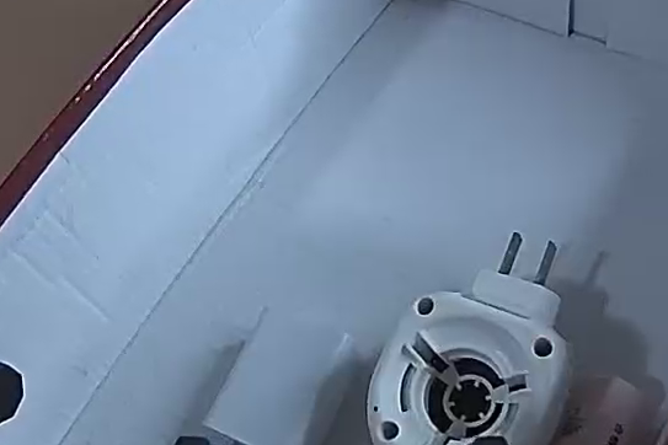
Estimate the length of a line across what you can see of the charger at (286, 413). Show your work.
Physical size ≈ 3.8 cm
Opposite edges: (225, 380), (326, 434)
Size in the image = √((326 − 225)² + (434 − 380)²) = 115 px
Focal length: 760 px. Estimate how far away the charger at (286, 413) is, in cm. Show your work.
Distance = focal length × physical size / size in the image = 760 × 3.8 / 115 = 25.1 cm
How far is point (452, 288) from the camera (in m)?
0.27
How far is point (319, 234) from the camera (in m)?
0.29
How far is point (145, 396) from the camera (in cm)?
27.7
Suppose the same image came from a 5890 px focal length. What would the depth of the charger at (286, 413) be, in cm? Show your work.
Distance = focal length × physical size / size in the image = 5890 × 3.8 / 115 = 194.6 cm
